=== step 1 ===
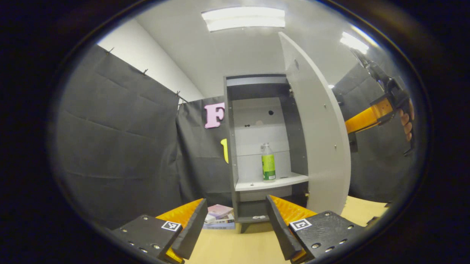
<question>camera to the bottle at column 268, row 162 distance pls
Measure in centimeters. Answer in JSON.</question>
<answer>{"estimate_cm": 54.6}</answer>
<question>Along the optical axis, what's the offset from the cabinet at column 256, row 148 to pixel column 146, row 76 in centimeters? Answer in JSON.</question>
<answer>{"estimate_cm": 11.9}</answer>
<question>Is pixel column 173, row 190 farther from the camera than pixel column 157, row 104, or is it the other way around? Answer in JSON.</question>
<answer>{"estimate": "pixel column 157, row 104"}</answer>
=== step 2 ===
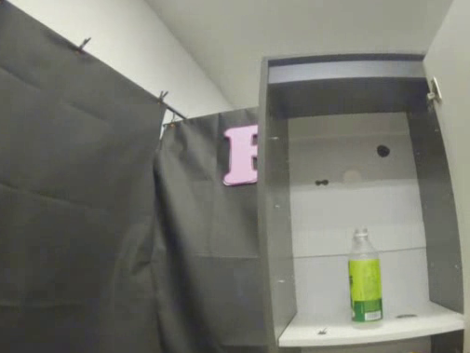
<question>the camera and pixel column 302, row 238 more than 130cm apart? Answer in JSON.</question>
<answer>{"estimate": false}</answer>
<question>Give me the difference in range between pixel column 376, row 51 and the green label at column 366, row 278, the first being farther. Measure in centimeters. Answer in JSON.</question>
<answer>{"estimate_cm": 11.3}</answer>
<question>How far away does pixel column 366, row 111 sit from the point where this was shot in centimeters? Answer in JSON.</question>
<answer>{"estimate_cm": 78.8}</answer>
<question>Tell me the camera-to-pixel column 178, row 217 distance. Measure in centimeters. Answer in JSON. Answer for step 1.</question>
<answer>{"estimate_cm": 8.1}</answer>
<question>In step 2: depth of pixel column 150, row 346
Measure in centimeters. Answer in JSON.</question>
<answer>{"estimate_cm": 103.2}</answer>
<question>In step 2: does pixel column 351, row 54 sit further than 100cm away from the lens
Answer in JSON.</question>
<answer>{"estimate": false}</answer>
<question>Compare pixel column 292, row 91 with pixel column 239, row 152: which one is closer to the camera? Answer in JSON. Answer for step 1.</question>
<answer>{"estimate": "pixel column 292, row 91"}</answer>
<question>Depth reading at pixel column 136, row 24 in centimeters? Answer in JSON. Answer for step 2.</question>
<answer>{"estimate_cm": 199.4}</answer>
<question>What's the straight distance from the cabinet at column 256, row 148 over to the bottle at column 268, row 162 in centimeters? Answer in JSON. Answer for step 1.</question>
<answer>{"estimate_cm": 25.1}</answer>
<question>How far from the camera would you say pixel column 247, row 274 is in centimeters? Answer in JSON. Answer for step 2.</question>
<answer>{"estimate_cm": 111.4}</answer>
